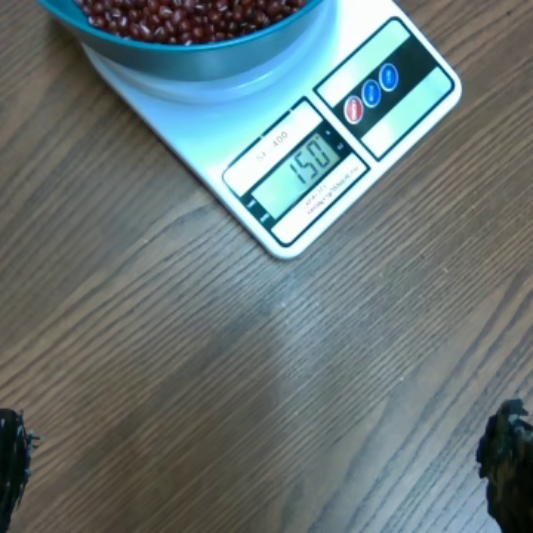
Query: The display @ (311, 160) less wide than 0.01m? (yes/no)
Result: no
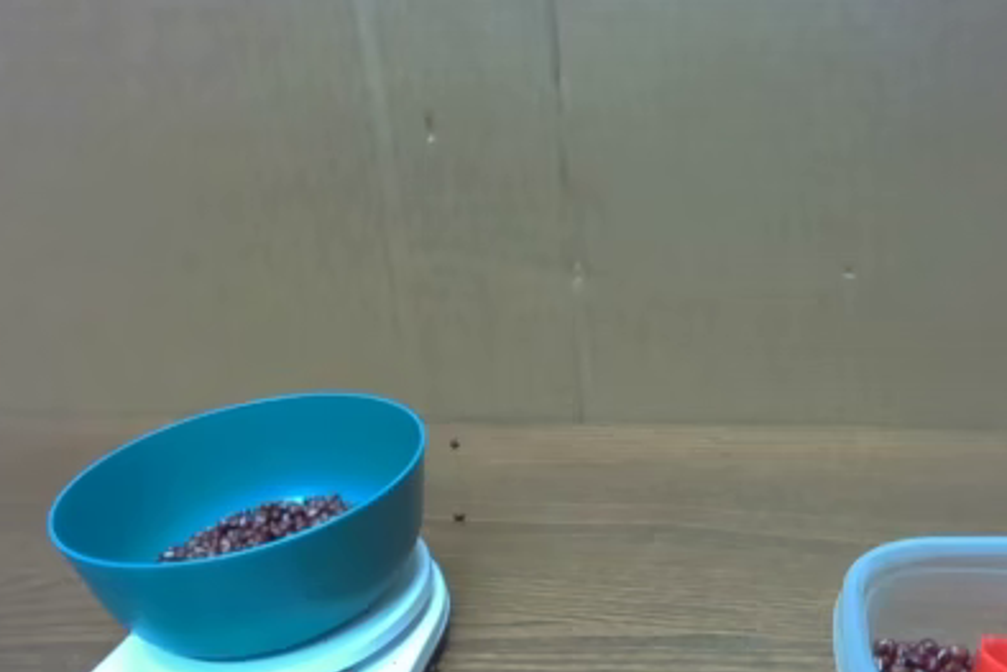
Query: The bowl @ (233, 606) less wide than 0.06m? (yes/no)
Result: no
